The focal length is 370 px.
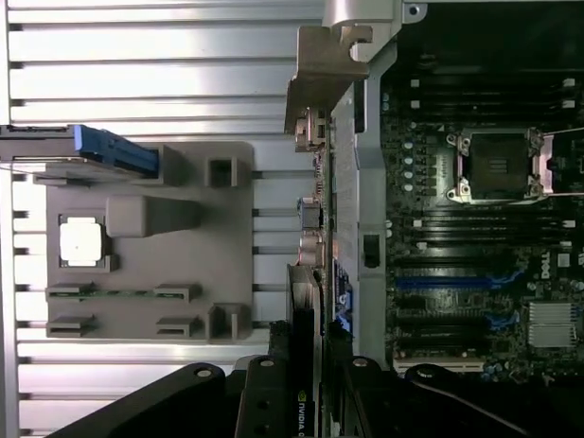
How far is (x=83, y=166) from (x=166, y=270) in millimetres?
158

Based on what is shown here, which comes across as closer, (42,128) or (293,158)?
(42,128)

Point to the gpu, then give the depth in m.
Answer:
(306, 302), 0.138 m

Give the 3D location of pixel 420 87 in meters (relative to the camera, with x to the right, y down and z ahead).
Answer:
(0.127, -0.130, 0.367)

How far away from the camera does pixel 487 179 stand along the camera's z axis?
0.372 meters

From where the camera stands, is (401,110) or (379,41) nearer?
(379,41)

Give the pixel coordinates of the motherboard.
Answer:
(481, 226)

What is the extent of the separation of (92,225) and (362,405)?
0.369 m

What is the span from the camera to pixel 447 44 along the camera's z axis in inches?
11.80

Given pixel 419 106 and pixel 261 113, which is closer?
pixel 419 106

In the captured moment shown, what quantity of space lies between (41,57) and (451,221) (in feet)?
1.528

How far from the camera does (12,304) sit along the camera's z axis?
403mm

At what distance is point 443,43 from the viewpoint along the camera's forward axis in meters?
0.295

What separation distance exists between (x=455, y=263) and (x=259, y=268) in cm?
20.1

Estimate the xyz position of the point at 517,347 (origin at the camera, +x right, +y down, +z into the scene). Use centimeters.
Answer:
(23.1, 13.2, 37.7)

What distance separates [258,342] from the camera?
1.308 feet

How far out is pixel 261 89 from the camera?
1.282 feet

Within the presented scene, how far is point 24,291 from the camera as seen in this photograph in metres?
0.403

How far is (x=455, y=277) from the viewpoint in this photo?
37.5cm
